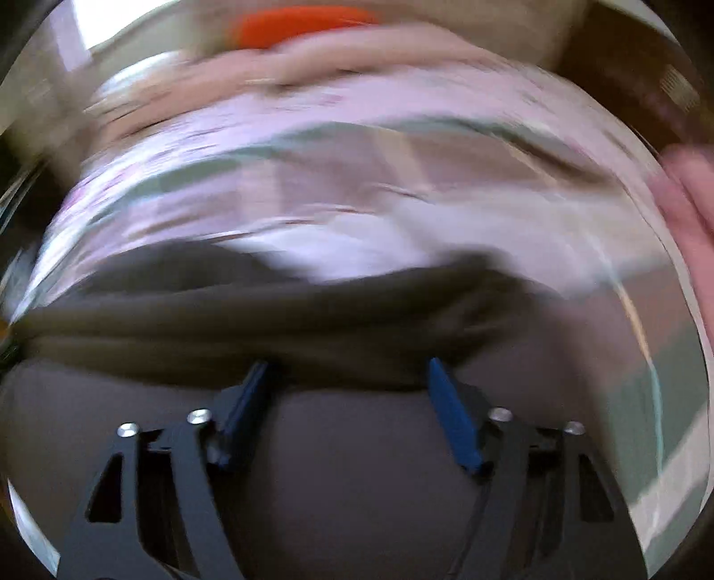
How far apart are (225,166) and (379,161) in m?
0.230

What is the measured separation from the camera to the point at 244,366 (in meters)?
0.111

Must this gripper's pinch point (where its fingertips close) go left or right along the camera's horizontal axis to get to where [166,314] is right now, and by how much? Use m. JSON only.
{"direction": "left", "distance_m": 0.091}

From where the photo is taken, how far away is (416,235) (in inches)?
9.77

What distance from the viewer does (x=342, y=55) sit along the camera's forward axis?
477 mm

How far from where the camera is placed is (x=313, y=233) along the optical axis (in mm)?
268

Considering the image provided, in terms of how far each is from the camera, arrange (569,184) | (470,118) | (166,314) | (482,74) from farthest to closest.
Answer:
(482,74), (470,118), (569,184), (166,314)

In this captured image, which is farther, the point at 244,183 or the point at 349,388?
the point at 244,183

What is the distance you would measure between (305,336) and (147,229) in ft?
1.146

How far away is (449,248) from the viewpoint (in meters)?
0.237

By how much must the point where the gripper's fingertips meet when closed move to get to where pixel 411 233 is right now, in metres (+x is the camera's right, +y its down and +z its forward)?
(0.053, -0.091, 0.120)

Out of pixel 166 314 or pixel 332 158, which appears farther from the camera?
pixel 332 158

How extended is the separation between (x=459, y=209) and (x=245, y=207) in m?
0.244

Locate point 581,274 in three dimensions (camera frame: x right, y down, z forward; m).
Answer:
(0.238, -0.018, 0.213)

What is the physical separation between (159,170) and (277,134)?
0.791 ft

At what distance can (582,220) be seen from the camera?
0.247 metres

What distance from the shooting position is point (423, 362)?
0.116 metres

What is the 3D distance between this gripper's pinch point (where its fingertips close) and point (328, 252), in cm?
14.6

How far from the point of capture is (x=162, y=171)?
0.373 m

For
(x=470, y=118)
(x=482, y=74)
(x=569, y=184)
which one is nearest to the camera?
(x=569, y=184)

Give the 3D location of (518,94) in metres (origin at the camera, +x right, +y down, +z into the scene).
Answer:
(0.388, -0.465, 0.430)

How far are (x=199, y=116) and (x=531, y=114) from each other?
758mm

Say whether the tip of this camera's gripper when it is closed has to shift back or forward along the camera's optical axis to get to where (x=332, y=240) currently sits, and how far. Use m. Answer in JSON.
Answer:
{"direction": "forward", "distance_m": 0.130}

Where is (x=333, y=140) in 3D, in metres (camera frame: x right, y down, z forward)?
(-0.028, -0.213, 0.345)

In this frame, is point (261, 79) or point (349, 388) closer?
point (349, 388)

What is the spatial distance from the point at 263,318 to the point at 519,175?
0.350 metres

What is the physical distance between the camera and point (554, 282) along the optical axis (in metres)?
0.212
